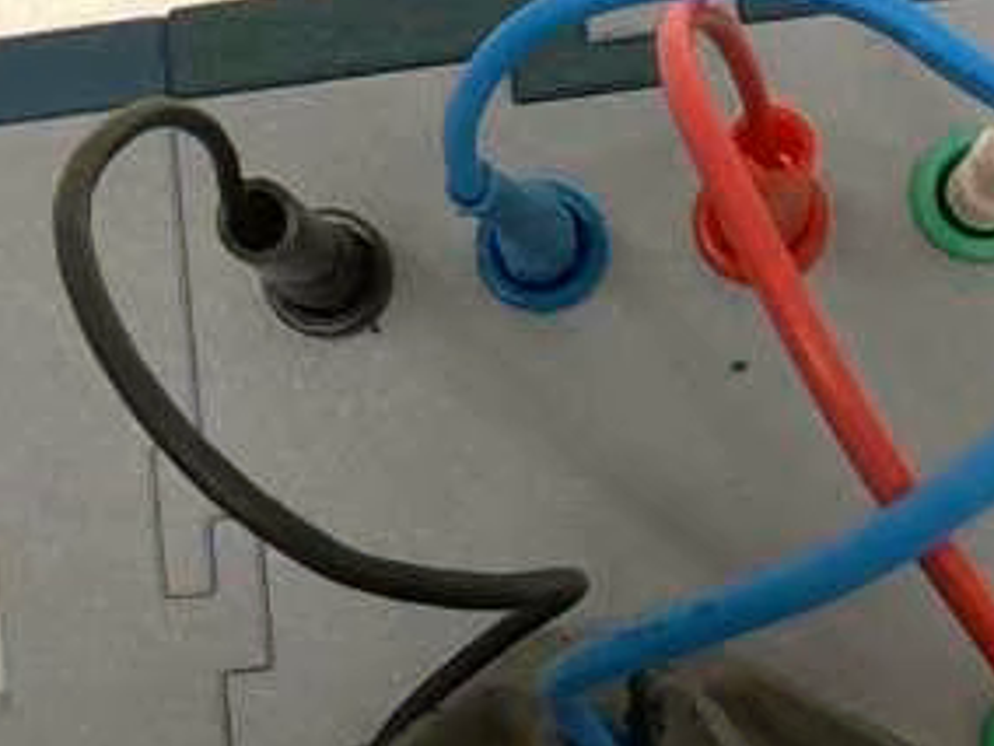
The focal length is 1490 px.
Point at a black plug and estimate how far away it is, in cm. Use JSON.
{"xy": [316, 257], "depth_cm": 13.7}
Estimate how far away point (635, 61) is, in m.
0.144
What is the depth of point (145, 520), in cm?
14.8
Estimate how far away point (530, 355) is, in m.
0.145
